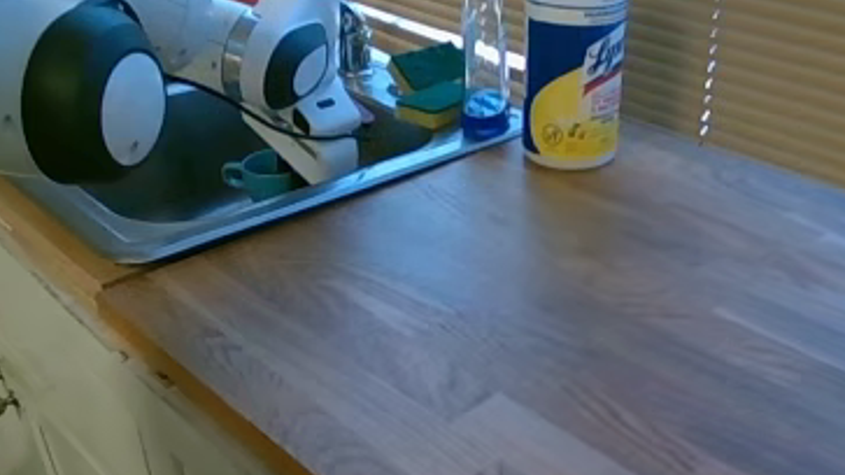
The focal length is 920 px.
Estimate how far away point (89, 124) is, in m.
0.51
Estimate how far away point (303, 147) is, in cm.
105.6
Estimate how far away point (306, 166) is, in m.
1.06
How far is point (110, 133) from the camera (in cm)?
52.3
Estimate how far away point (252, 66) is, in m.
0.88
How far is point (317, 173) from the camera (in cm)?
105.0
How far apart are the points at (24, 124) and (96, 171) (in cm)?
4.4
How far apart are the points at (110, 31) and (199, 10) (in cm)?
16.9
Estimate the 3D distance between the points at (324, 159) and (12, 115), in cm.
51.7
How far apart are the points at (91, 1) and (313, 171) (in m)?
0.52
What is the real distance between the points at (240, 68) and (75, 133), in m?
0.40
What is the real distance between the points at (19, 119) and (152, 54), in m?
0.09
